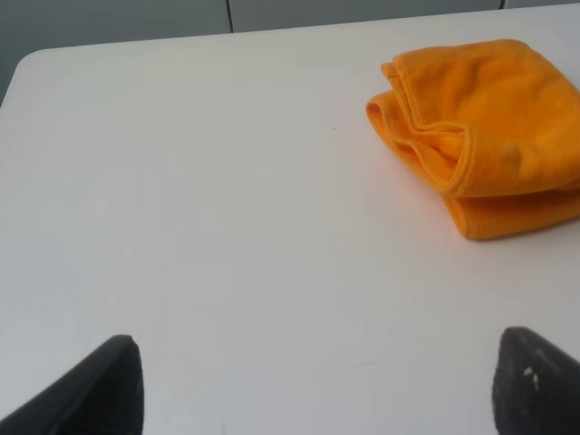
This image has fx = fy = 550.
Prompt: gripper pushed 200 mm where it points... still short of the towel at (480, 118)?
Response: Yes.

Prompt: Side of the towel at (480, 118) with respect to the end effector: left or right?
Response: My answer: right.

